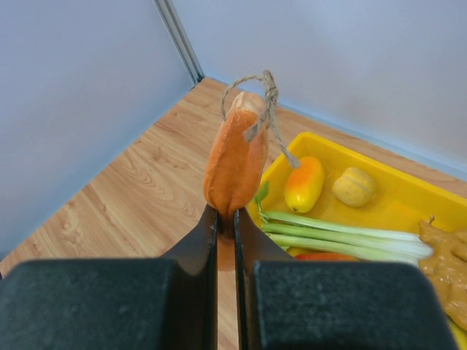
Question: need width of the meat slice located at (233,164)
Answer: Approx. 2.1 centimetres.

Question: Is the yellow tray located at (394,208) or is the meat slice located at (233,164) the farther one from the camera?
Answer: The yellow tray.

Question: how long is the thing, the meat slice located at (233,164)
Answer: Approx. 5.3 centimetres.

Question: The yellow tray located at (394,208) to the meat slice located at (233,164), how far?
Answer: Approx. 44.1 centimetres.

